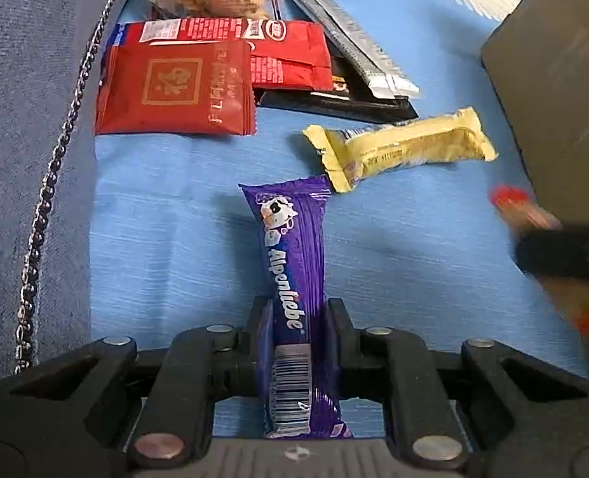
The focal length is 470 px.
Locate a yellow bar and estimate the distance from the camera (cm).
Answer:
(400, 147), 23.6 cm

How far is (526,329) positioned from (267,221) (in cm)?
16.4

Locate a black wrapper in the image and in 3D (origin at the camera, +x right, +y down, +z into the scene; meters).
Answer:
(333, 101), at (0.022, -0.077, 0.257)

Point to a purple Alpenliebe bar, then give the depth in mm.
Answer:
[292, 273], 158 mm

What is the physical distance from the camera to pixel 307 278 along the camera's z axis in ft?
0.517

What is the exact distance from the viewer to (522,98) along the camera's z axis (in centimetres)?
33.2

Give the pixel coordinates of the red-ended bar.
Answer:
(514, 197)

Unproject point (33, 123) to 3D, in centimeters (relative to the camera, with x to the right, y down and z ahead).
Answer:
(-7.7, -3.2, 12.0)

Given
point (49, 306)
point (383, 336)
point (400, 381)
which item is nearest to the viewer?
point (400, 381)

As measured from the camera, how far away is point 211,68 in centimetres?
22.3

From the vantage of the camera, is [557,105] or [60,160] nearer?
[60,160]

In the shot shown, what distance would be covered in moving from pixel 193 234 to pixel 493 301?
0.159 metres

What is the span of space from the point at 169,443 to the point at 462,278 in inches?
8.07

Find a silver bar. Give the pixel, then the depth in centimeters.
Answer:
(352, 41), 28.1 centimeters

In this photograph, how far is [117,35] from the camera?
24.8 cm

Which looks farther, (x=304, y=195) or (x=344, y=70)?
(x=344, y=70)

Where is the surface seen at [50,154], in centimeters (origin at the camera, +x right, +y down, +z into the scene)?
(-8.2, -2.7, 14.2)

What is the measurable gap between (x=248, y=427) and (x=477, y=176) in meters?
0.220

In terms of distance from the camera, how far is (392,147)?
9.16 inches

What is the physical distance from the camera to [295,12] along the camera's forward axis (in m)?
0.313

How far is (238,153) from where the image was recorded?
8.97 inches

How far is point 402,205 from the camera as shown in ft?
0.821
